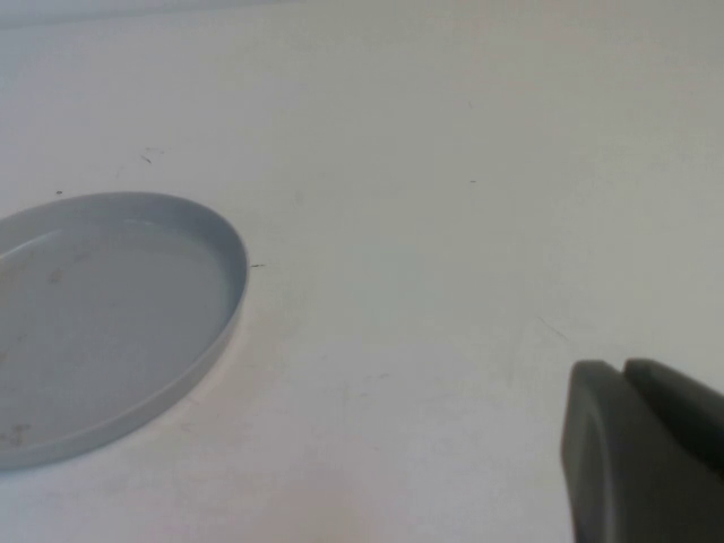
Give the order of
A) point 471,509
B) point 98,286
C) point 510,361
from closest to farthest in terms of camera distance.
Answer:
point 471,509, point 510,361, point 98,286

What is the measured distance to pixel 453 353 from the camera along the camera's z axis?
305mm

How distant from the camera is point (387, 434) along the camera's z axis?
10.75 inches

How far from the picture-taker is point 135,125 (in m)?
0.489

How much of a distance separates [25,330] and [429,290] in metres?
0.195

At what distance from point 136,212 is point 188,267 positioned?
2.34 inches

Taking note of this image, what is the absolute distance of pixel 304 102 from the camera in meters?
0.506

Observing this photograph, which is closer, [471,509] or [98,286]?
[471,509]

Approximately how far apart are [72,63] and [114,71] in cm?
4.6

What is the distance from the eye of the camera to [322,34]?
0.608 meters

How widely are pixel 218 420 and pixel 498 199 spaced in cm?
20.9

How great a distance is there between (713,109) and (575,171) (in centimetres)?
13.2

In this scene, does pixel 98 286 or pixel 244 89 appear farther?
pixel 244 89

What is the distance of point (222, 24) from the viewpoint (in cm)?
63.8

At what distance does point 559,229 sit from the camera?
1.221 feet

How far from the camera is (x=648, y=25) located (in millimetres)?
588

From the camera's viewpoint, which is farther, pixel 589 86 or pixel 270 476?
pixel 589 86

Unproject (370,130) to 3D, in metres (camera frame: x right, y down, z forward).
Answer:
(0.012, -0.102, 0.468)

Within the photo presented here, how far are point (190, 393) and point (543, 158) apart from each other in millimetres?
264

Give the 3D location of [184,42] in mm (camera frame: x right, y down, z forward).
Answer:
(-149, -211, 609)

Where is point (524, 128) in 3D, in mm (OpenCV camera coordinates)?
(116, -102, 460)

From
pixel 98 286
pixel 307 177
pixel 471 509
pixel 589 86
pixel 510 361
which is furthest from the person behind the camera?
pixel 589 86

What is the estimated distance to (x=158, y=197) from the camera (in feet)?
1.283
